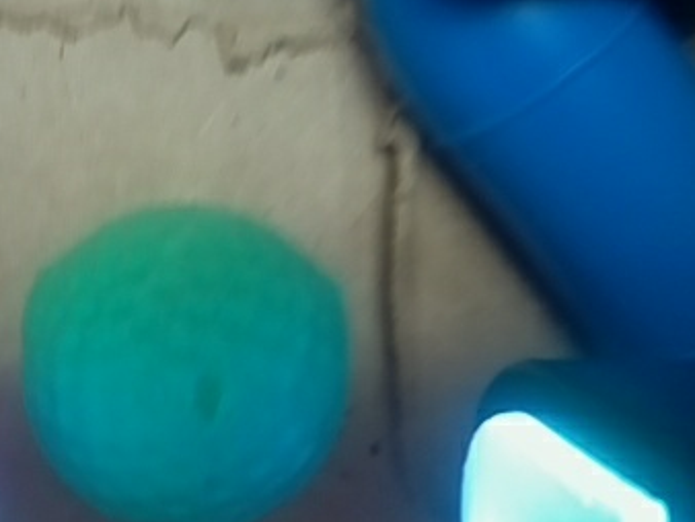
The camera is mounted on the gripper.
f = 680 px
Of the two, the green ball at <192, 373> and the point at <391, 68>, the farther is the point at <391, 68>.
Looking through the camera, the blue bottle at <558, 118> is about 8.9 centimetres away.
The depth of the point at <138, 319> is 7.2 centimetres.
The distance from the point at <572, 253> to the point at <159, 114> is 6.2 centimetres.
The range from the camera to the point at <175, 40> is 10.2 centimetres.
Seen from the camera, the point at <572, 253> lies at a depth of 9.8 centimetres.
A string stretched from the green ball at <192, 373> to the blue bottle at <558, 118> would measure 5.4 centimetres.
